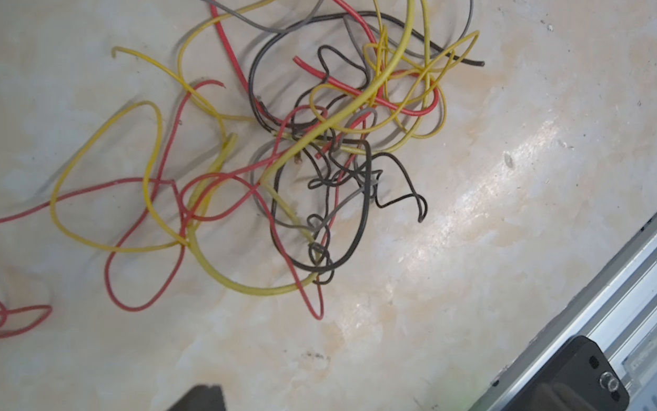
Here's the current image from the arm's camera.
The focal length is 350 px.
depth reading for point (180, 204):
0.199 m
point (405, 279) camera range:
0.221 m
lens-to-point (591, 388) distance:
0.234 m
